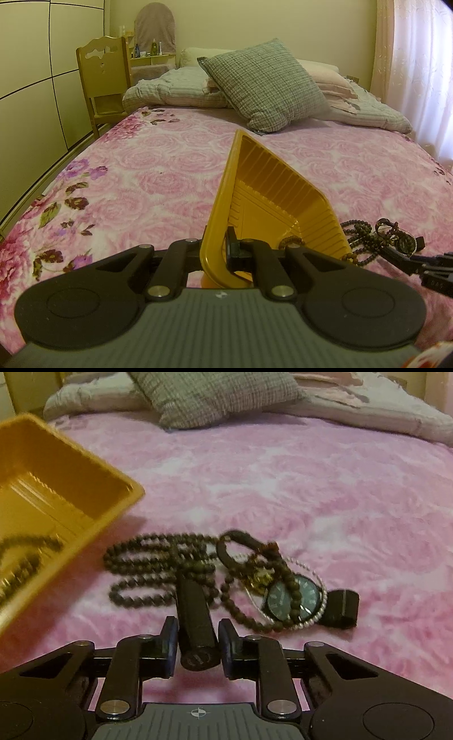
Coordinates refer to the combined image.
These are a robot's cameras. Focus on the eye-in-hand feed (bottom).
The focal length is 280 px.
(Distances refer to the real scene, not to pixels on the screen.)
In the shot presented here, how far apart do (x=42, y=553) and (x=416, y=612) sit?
1.223 ft

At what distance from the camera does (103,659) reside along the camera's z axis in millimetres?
81

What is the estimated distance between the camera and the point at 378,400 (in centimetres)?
75.3

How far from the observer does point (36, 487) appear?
11.96 inches

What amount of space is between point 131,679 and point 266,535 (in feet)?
0.86

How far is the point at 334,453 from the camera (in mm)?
557

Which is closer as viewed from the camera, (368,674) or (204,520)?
(368,674)

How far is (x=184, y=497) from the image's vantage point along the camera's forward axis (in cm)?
37.7

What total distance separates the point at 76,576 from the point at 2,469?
20.1cm

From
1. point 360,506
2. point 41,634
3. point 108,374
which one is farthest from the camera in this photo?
point 108,374

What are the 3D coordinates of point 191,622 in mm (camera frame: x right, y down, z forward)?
(-17, 32, 134)

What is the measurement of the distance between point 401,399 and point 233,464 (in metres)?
0.88

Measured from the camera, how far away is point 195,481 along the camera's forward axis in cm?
41.6

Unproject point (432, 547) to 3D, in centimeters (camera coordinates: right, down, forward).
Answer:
(27.6, -1.0, 30.6)

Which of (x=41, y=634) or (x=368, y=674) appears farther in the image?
(x=41, y=634)

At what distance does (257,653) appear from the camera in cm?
9.2

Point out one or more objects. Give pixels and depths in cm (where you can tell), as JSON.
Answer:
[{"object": "small black block", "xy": [343, 603], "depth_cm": 20.6}, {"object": "bead necklaces", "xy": [156, 566]}, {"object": "black cylinder", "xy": [194, 617], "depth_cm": 13.8}, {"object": "pink blanket", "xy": [313, 483], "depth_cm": 43.0}, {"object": "pearl string", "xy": [324, 603]}]

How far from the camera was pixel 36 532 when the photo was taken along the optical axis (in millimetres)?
264
